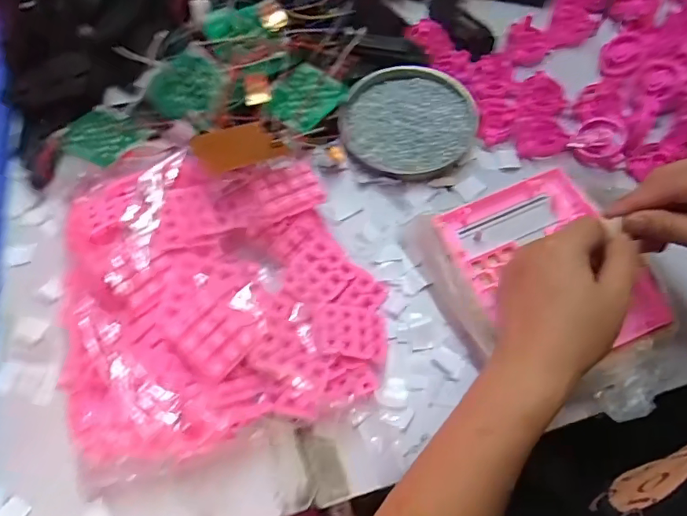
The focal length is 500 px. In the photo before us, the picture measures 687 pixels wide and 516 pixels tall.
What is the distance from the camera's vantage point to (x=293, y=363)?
0.40 m

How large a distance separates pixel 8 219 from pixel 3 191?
3.7cm

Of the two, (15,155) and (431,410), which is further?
(15,155)

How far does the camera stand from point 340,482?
0.39 meters

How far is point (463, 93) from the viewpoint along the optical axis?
53.8 centimetres

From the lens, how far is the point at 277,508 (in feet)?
1.26

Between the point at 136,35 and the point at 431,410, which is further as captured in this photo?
the point at 136,35

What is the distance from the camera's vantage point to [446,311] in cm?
44.6

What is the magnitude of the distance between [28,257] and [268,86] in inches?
11.52

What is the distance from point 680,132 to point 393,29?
31.5 centimetres

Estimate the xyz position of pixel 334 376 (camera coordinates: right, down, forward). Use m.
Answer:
(-0.007, 0.097, 0.408)

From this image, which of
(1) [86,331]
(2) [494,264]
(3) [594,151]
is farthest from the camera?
(3) [594,151]

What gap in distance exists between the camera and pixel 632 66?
524mm

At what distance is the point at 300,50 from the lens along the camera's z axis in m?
0.53

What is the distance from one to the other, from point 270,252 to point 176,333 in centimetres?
10.6

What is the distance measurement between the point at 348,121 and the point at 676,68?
13.53 inches

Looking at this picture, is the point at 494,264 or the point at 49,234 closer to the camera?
the point at 494,264

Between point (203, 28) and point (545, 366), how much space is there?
1.445ft

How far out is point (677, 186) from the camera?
12.53 inches

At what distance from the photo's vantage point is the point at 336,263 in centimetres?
45.4

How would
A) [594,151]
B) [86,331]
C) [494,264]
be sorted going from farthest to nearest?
[594,151], [494,264], [86,331]

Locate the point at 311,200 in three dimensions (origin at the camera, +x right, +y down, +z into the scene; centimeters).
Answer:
(-2.9, -5.2, 44.6)

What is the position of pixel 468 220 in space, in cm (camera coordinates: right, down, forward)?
(11.3, -3.4, 44.9)
